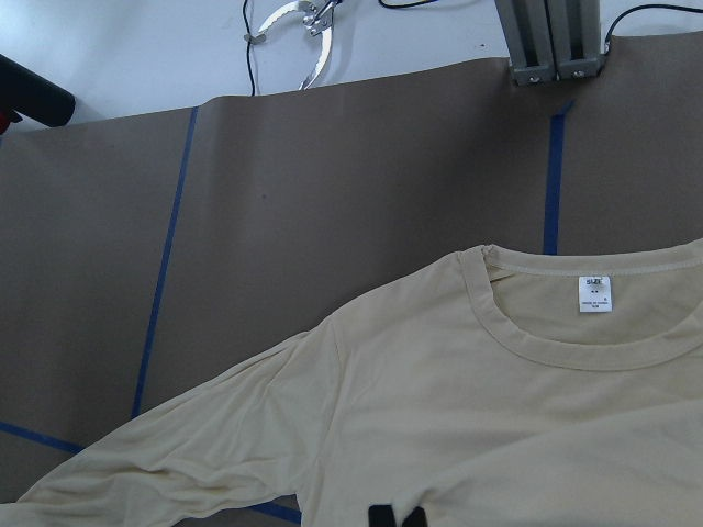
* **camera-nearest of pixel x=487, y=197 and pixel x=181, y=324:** pixel x=487, y=197
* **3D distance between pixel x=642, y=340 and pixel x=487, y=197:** 155 mm
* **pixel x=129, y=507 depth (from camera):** 500 mm
